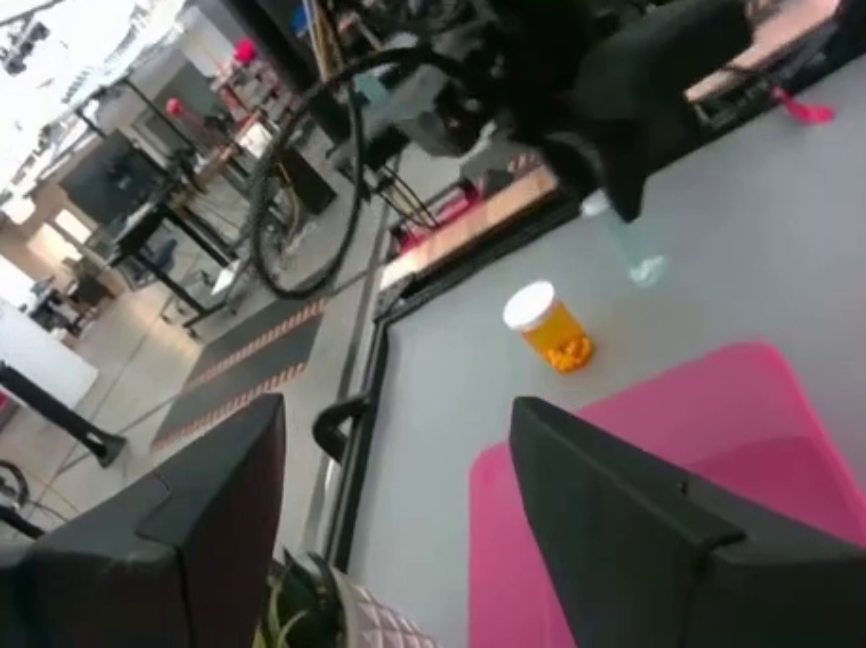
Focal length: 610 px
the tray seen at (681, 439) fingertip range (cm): 31.4
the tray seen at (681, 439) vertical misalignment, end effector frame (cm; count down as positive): 13.6
